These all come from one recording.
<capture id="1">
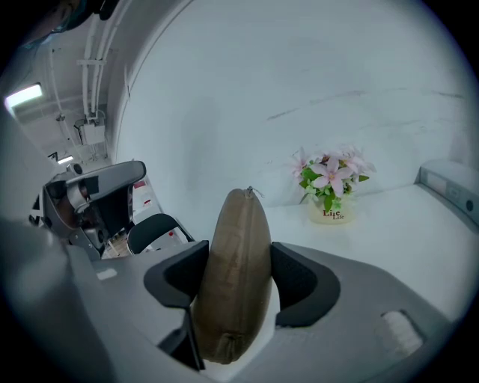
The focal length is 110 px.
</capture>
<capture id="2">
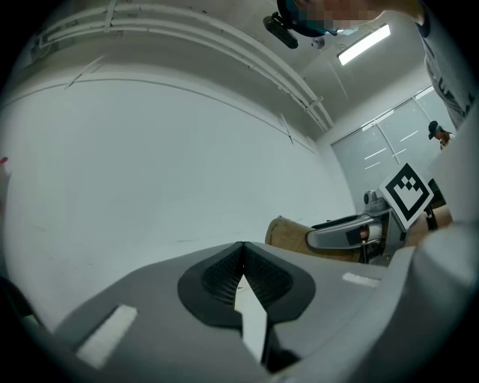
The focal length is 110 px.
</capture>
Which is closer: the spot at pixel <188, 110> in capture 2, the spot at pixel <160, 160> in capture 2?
The spot at pixel <160, 160> in capture 2
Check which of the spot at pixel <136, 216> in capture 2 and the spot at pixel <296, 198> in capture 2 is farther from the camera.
The spot at pixel <296, 198> in capture 2
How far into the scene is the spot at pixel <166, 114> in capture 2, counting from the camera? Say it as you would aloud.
Five hundred thirty-two millimetres
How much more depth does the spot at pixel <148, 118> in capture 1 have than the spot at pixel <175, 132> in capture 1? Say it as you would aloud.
Eighty-eight millimetres
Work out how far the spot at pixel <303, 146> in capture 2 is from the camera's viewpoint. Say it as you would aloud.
One thousand five hundred sixty-three millimetres
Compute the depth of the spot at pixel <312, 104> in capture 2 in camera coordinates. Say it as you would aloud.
One thousand three hundred ninety-three millimetres
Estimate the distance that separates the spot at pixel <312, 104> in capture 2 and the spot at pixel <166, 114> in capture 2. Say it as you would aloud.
Two thousand fifty-eight millimetres
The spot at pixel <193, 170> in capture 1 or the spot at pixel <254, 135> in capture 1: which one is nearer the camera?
The spot at pixel <254, 135> in capture 1
